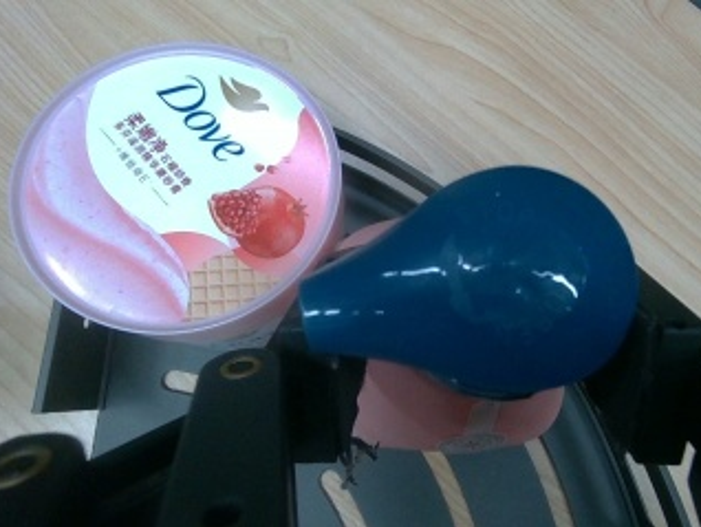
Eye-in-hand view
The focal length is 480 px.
Query: gripper aperture needed for the pink Dove tub?
Result: I'd say 0.094 metres.
Query: Which lies at a shorter distance from the camera: the pink Dove tub or the glossy dark blue pear-shaped bulb?
Result: the glossy dark blue pear-shaped bulb
Query: How much is the distance from the pink Dove tub @ (x=177, y=177) to the glossy dark blue pear-shaped bulb @ (x=486, y=296)?
Result: Just about 0.114 metres.
